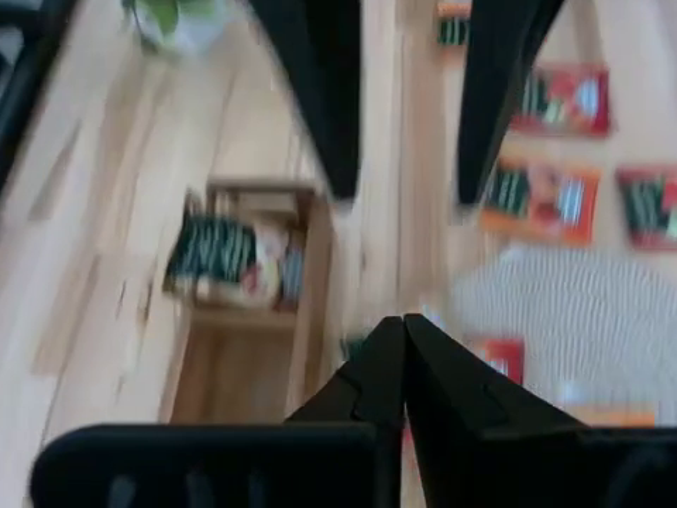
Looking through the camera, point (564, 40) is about 370 mm away.
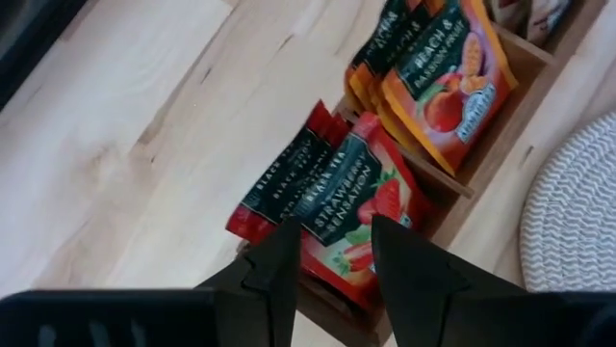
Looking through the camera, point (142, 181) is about 201 mm away.
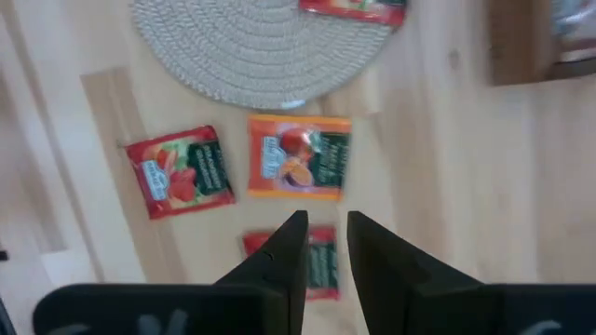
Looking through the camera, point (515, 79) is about 189 mm away.
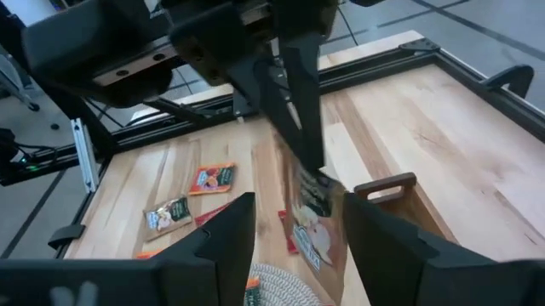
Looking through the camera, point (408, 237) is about 68 mm away.
